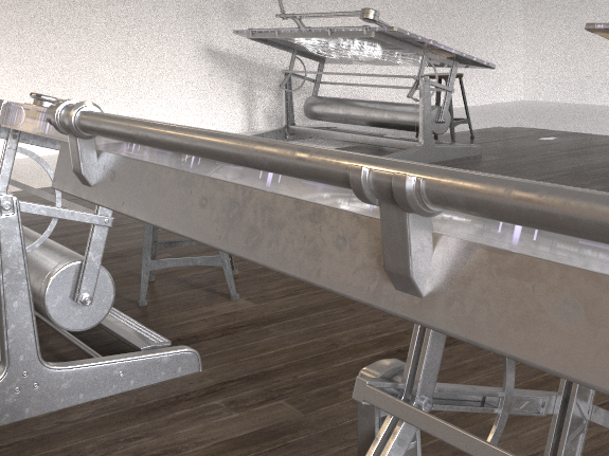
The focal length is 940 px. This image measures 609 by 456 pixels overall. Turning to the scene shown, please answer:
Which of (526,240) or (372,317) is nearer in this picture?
(526,240)

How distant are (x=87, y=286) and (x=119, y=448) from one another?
19.2 inches

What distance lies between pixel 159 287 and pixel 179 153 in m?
3.05

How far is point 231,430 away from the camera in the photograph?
2.32 meters

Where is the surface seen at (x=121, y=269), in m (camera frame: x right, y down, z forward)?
(-0.75, 0.17, 3.89)

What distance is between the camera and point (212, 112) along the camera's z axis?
8.24 metres

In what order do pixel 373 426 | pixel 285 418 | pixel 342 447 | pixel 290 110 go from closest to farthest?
pixel 373 426 < pixel 342 447 < pixel 285 418 < pixel 290 110

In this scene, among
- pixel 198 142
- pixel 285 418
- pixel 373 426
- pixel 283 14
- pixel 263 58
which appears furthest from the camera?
pixel 263 58

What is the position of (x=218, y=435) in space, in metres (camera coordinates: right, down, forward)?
(-0.21, 0.50, 2.30)

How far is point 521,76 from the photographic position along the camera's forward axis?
10243 millimetres

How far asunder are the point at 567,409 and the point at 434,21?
8.63 meters

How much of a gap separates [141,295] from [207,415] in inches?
41.1

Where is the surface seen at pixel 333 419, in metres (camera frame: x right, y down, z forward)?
(0.07, 0.48, 2.35)

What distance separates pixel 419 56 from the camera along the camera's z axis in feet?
21.1

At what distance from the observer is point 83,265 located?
2558 mm

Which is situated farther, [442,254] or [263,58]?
[263,58]

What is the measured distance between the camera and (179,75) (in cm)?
801

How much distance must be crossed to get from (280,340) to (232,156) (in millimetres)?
2475

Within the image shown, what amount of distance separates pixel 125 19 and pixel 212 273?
14.7ft

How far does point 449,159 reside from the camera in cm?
632

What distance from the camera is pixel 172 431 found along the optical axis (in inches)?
91.9

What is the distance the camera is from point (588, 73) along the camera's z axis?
9.49 meters
